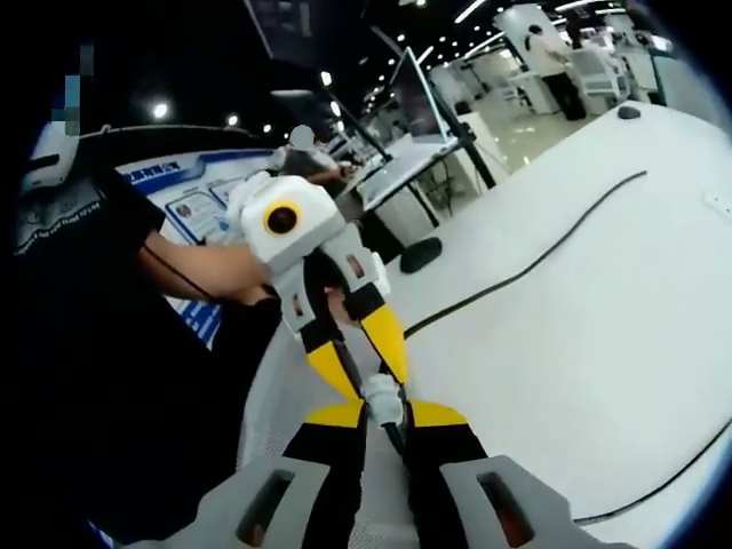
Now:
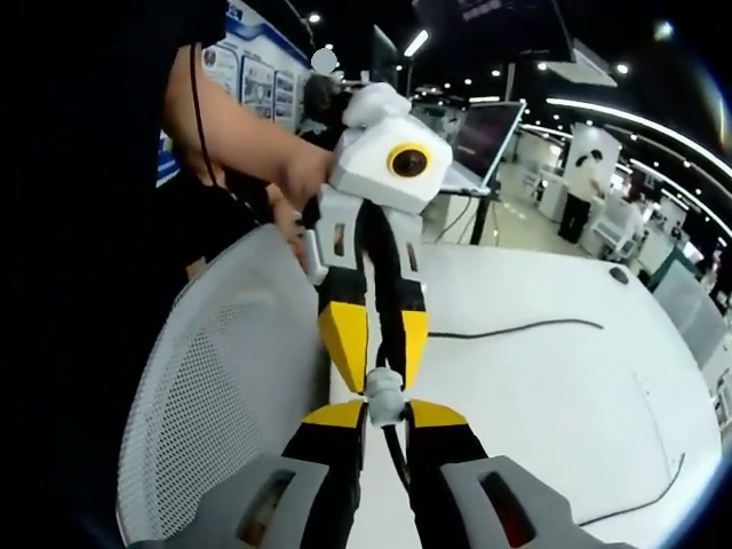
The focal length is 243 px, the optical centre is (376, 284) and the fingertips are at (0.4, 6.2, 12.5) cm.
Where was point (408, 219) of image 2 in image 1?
[340, 237]
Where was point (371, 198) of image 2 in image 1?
[303, 254]
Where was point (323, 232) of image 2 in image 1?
[286, 310]
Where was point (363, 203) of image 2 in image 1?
[304, 261]
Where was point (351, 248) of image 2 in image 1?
[307, 305]
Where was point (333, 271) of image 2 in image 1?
[303, 332]
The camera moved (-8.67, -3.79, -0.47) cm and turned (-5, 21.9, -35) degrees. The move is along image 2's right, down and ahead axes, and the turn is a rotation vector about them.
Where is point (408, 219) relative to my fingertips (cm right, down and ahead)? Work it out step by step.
Match in image 1: (340, 237)
Lens distortion: small
With the camera's turn undone = (340, 237) rotated by (5, -21.9, 35) degrees = (286, 165)
Disparity in x = 286 - 408 = -122 px
Pixels from centre = 286 - 376 = -90 px
Depth = (focal length * move right - pixels from centre * move ahead) / disparity = (243 * (-8.67) - (-90) * (-0.47)) / (-122) = (-2106.81 - 42.3) / (-122) = -2149.11 / (-122) = 17.6 cm
Right of the camera: about 2.4 cm
Down from the camera: about -4.9 cm
Offset = (right, down, depth) - fingertips = (2.4, -4.9, 17.6) - (0.4, 6.2, 12.5) = (2.0, -11.1, 5.1) cm
Between the fingers? no
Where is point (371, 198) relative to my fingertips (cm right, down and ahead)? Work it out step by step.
Match in image 1: (303, 254)
Lens distortion: small
With the camera's turn undone = (303, 254) rotated by (5, -21.9, 35) degrees = (234, 149)
Disparity in x = 234 - 371 = -137 px
Pixels from centre = 234 - 376 = -142 px
Depth = (focal length * move right - pixels from centre * move ahead) / disparity = (243 * (-8.67) - (-142) * (-0.47)) / (-137) = (-2106.81 - 66.74) / (-137) = -2173.55 / (-137) = 15.9 cm
Right of the camera: about -0.4 cm
Down from the camera: about -5.9 cm
Offset = (right, down, depth) - fingertips = (-0.4, -5.9, 15.9) - (0.4, 6.2, 12.5) = (-0.8, -12.1, 3.4) cm
Between the fingers? no
